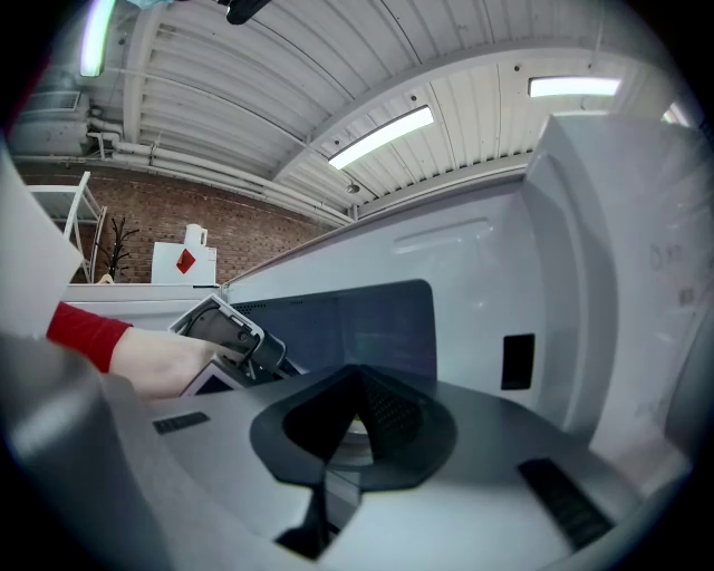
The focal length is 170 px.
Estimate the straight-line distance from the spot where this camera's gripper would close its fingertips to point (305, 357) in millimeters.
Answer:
277

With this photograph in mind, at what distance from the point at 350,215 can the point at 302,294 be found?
342.1cm

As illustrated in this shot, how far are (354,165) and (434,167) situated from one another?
1.204m

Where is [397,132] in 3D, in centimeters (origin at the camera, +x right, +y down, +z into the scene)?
(37.3, -130.9, 117.0)

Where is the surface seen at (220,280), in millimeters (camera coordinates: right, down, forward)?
(-1521, -7, 1605)

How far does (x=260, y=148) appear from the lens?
1490 mm

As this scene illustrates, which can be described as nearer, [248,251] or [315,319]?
[315,319]

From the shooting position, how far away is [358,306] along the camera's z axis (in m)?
0.399

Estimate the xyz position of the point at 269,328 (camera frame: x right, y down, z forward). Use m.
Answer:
(-0.153, 0.085, 0.276)

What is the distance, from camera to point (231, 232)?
1.720m

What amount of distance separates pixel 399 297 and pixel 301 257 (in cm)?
26.7

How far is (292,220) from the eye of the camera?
2.473 m

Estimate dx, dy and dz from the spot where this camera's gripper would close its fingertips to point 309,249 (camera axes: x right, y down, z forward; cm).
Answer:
(-2.3, -7.4, -0.1)

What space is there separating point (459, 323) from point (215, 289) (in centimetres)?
29.2

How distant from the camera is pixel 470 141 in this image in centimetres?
149.1

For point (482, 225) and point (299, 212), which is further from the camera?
point (299, 212)

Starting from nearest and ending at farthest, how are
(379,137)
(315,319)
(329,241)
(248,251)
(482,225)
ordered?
(482,225) < (329,241) < (315,319) < (379,137) < (248,251)

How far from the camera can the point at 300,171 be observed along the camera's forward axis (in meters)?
1.987

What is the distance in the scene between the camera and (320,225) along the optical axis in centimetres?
296.1

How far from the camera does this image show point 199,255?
1.033m

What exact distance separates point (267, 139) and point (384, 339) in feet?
7.289

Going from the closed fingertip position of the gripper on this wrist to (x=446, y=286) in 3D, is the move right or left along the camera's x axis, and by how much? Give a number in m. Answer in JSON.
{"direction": "right", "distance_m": 0.042}

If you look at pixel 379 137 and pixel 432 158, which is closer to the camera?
pixel 379 137

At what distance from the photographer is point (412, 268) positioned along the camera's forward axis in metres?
0.068

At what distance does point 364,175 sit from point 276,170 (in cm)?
125.8

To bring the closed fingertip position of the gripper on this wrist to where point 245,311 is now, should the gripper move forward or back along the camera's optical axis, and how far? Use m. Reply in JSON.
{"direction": "forward", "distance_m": 0.132}

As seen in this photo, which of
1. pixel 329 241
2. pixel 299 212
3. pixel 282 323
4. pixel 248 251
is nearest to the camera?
pixel 329 241
